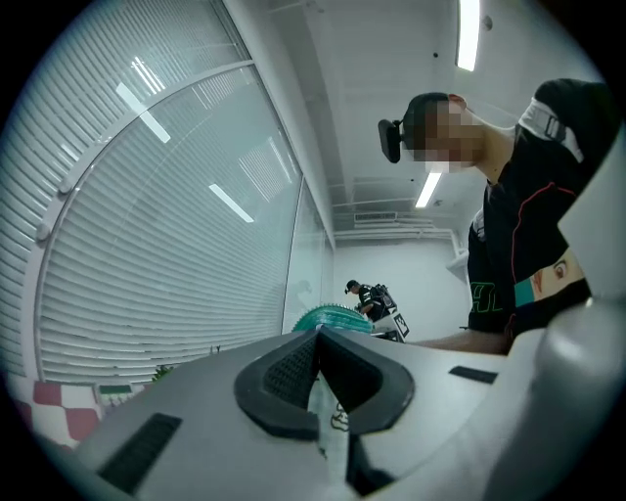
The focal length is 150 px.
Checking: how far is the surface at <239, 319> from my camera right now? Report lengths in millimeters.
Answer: About 572 millimeters
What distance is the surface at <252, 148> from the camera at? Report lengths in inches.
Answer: About 26.2 inches
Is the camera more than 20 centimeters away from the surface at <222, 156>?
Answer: Yes
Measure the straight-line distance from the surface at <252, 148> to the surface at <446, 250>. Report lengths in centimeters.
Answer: About 402.8 centimeters
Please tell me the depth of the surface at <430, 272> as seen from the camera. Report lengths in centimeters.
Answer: About 270.3 centimeters
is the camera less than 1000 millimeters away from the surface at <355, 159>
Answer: No
